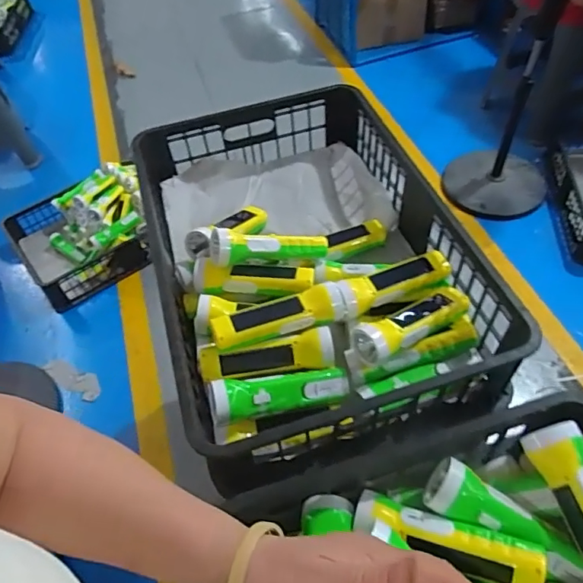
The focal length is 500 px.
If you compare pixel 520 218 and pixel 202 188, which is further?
pixel 520 218

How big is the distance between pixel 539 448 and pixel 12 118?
2.429 metres

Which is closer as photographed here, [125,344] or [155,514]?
[155,514]

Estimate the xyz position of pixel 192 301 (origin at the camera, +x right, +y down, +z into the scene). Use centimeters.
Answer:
(-15.1, 1.6, 75.7)

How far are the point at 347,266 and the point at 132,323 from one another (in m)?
1.191

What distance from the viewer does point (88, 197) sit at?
70.62 inches

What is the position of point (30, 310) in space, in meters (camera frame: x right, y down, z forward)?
(-0.961, 0.071, 1.835)

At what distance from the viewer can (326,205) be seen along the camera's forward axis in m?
0.933

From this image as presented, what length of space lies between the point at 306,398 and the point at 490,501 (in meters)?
0.230

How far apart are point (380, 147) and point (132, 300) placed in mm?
1191

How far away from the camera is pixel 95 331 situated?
1763 millimetres

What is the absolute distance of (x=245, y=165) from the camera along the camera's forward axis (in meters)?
0.973

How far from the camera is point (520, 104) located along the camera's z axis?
5.693 feet

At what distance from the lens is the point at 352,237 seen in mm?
833

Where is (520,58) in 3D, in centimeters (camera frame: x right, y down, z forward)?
(106.4, -108.6, 232.3)

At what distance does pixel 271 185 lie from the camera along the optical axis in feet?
3.152

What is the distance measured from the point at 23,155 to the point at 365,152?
194.5cm

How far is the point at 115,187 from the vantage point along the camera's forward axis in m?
1.821

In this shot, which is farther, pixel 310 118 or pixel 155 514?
pixel 310 118

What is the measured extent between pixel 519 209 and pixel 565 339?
60.5 cm

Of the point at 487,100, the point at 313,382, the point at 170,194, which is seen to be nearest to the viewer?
the point at 313,382

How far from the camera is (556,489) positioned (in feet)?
1.563

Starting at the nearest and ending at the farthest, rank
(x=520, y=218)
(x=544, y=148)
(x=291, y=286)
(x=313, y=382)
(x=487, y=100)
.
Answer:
(x=313, y=382) < (x=291, y=286) < (x=520, y=218) < (x=544, y=148) < (x=487, y=100)
